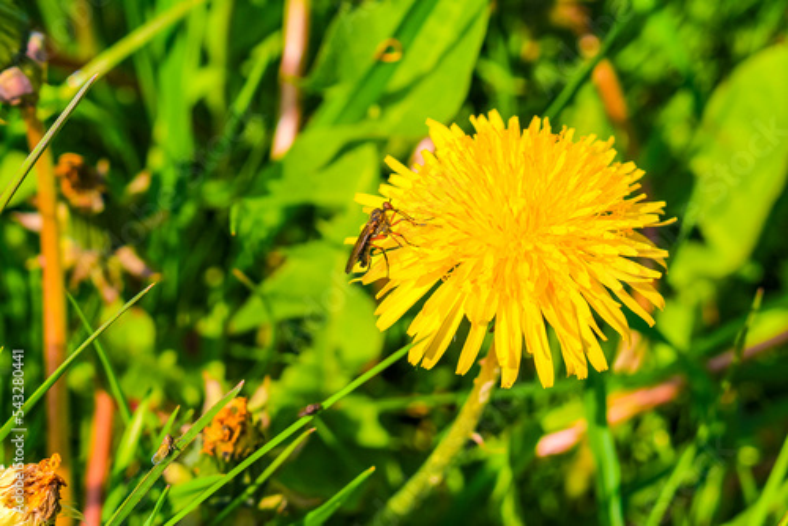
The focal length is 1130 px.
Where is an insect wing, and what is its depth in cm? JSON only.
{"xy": [360, 248], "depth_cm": 14.2}
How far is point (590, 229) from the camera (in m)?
0.137
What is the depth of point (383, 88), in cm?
18.9
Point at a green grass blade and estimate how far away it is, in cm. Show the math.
Pixel: (104, 366)
Opposite edges: (66, 292), (130, 421)
Size in the image = √((130 - 66)² + (421 - 292)²) = 144 px
Real size ≈ 1.9 cm
Depth = focal length · real size / size in the image = 1130 · 1.9 / 144 = 14.9 cm
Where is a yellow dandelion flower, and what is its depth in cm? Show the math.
Pixel: (516, 244)
Opposite edges: (377, 241), (667, 254)
Size in the image = √((667 - 377)² + (254 - 241)²) = 290 px
Real size ≈ 3.5 cm
Depth = focal length · real size / size in the image = 1130 · 3.5 / 290 = 13.6 cm
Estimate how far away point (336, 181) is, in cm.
18.3
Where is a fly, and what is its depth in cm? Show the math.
Pixel: (374, 235)
Opposite edges: (345, 273), (396, 210)
Size in the image = √((396 - 345)² + (273 - 210)²) = 81 px
Real size ≈ 1.0 cm
Depth = focal length · real size / size in the image = 1130 · 1.0 / 81 = 14.0 cm
